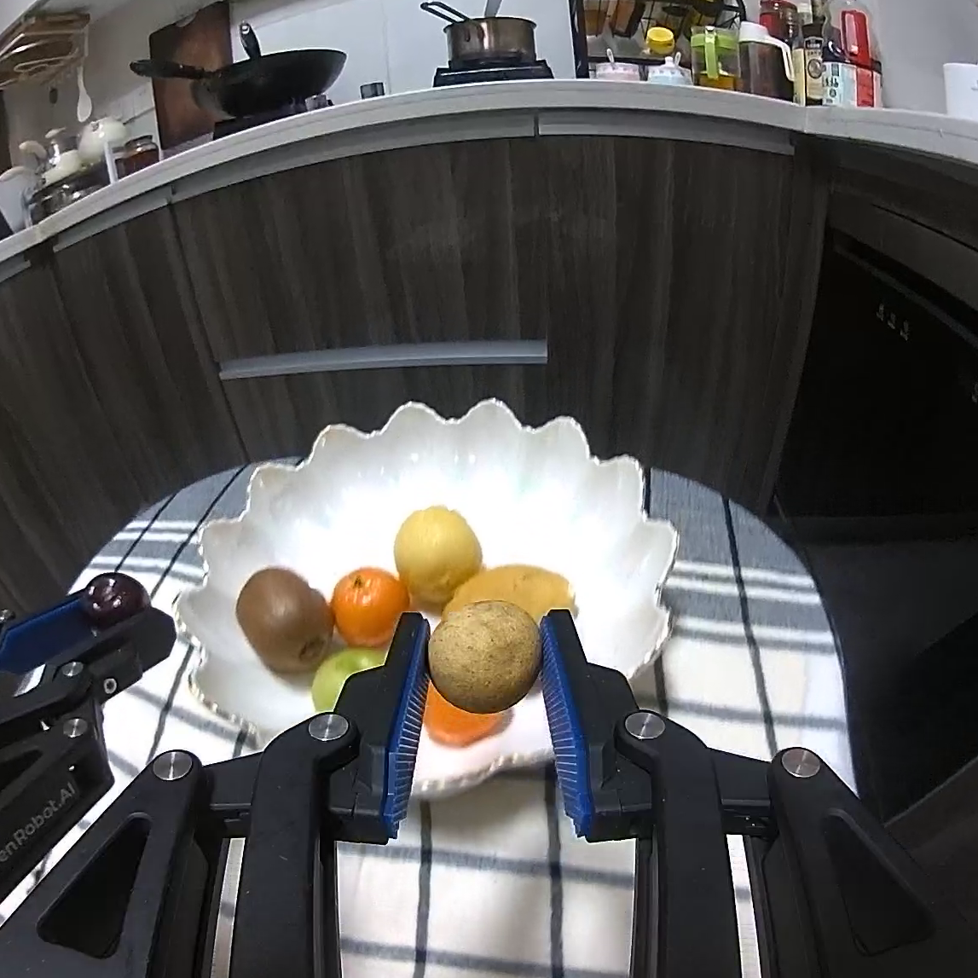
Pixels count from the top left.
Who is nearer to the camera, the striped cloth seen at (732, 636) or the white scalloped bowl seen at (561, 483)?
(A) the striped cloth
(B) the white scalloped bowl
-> A
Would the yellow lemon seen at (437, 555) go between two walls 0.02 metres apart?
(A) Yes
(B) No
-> B
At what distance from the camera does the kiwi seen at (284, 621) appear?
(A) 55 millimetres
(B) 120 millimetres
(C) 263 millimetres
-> C
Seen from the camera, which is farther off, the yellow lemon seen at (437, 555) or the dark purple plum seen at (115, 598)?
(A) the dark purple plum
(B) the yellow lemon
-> B
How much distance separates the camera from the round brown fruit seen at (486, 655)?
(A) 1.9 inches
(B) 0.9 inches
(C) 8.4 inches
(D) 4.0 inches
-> D
